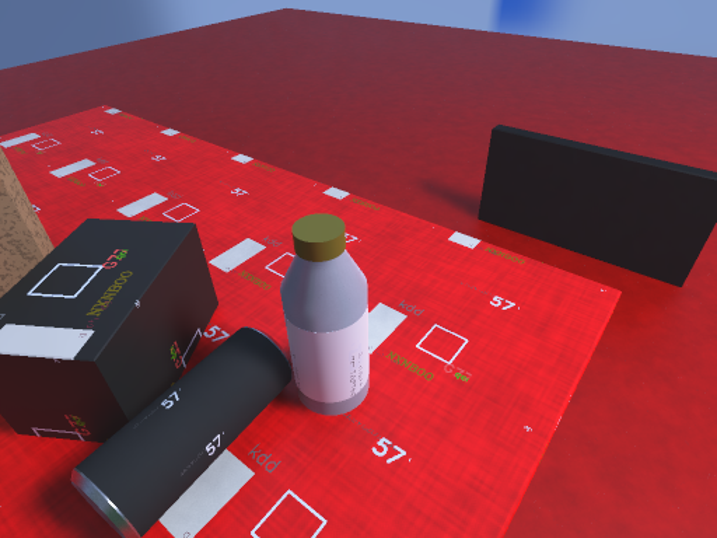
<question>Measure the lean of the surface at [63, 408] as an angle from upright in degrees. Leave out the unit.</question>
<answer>0</answer>
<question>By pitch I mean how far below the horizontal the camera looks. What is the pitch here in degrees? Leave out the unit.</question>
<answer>38</answer>
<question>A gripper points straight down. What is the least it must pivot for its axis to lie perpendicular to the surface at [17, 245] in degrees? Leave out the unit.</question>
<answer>90</answer>
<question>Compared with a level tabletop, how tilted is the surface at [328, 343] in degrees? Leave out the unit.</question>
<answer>90</answer>
